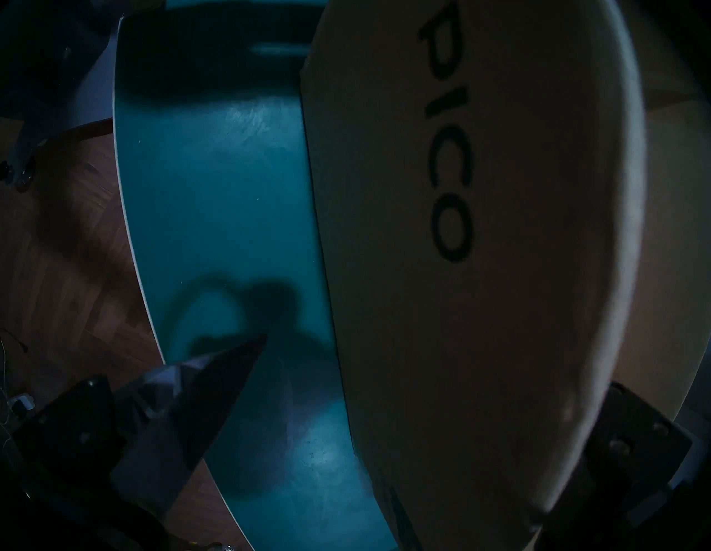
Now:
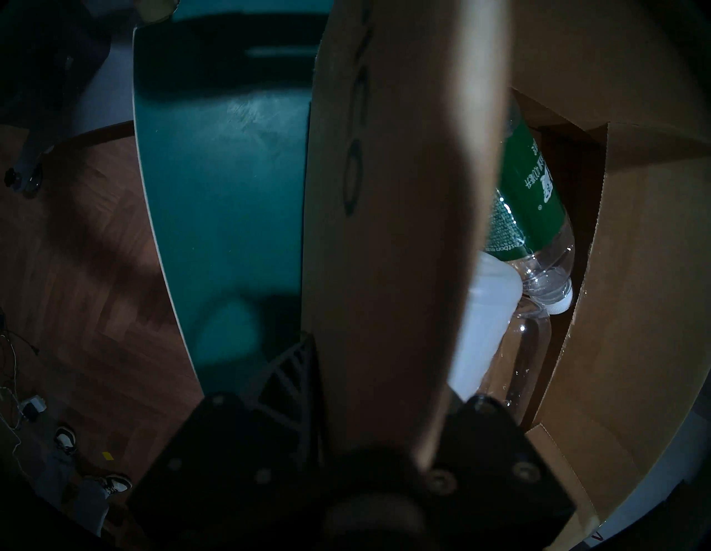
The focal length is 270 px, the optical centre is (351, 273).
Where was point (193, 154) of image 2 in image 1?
[182, 171]
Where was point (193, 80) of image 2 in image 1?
[184, 81]
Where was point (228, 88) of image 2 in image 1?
[225, 92]
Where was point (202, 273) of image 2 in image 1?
[190, 309]
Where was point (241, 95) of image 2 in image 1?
[241, 101]
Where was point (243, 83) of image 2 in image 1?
[244, 86]
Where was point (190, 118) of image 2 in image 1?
[179, 127]
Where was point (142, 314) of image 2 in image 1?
[132, 316]
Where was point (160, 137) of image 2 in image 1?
[142, 149]
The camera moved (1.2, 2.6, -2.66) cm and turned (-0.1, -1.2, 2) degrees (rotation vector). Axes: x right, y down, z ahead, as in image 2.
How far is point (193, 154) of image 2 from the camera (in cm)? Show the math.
Same point in image 1: (182, 171)
Lens distortion: too large to triangulate
Estimated depth ≈ 17.1 cm
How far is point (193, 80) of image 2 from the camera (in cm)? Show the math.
Same point in image 1: (184, 81)
Lens distortion: too large to triangulate
Estimated depth ≈ 15.8 cm
